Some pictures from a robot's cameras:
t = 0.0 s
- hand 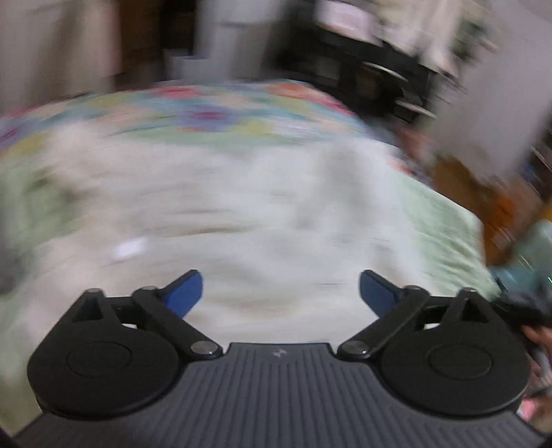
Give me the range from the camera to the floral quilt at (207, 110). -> Relative to the camera, the floral quilt at (207, 110) sits at a depth of 25.8 inches.
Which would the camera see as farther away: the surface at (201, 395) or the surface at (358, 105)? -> Of the surface at (201, 395) and the surface at (358, 105), the one sitting further away is the surface at (358, 105).
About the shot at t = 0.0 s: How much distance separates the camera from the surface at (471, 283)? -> The depth at the surface at (471, 283) is 16.3 inches.
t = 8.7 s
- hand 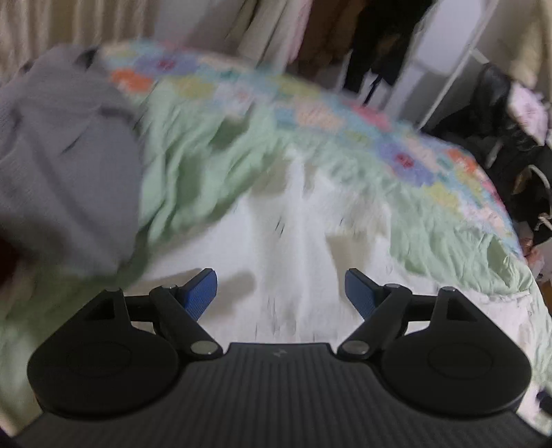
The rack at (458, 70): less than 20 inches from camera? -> no
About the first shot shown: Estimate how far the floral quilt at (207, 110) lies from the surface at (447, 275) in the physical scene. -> Between the surface at (447, 275) and the floral quilt at (207, 110), the distance is 28.2 inches.
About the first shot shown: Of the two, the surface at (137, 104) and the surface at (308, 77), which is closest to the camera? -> Of the surface at (137, 104) and the surface at (308, 77), the one in front from the camera's view is the surface at (137, 104).
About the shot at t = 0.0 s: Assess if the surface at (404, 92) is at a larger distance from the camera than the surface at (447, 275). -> yes
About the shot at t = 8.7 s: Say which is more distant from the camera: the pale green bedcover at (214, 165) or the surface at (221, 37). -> From the camera's viewpoint, the farther of the pale green bedcover at (214, 165) and the surface at (221, 37) is the surface at (221, 37).
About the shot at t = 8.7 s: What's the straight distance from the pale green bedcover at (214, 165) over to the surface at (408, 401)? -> The actual distance between the pale green bedcover at (214, 165) and the surface at (408, 401) is close to 11.6 inches.
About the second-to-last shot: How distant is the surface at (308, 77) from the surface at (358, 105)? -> The real-world distance between the surface at (358, 105) and the surface at (308, 77) is approximately 12.3 inches.
